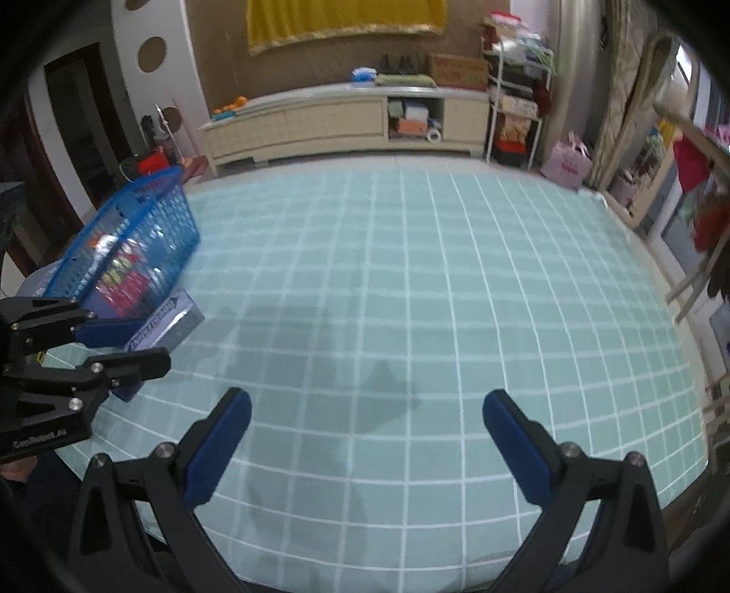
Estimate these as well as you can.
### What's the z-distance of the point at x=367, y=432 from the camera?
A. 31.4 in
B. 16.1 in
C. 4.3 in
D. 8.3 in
D

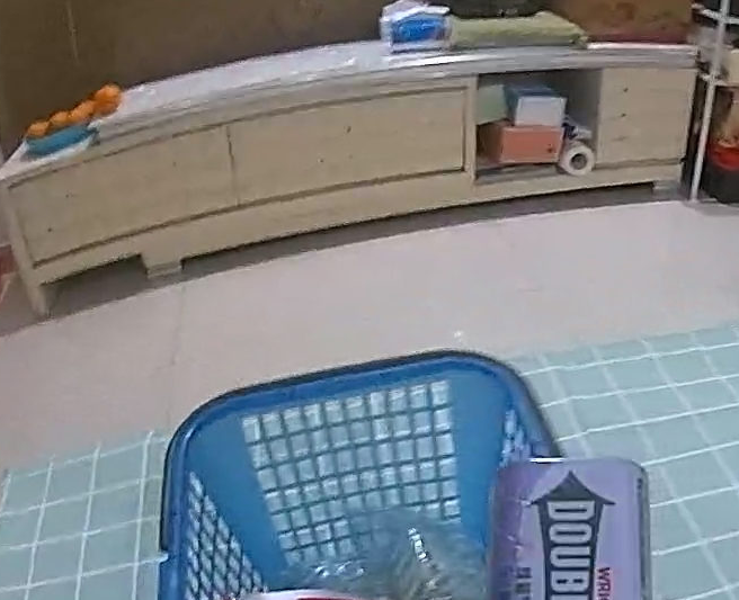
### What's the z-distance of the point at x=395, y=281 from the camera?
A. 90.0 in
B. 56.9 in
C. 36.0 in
B

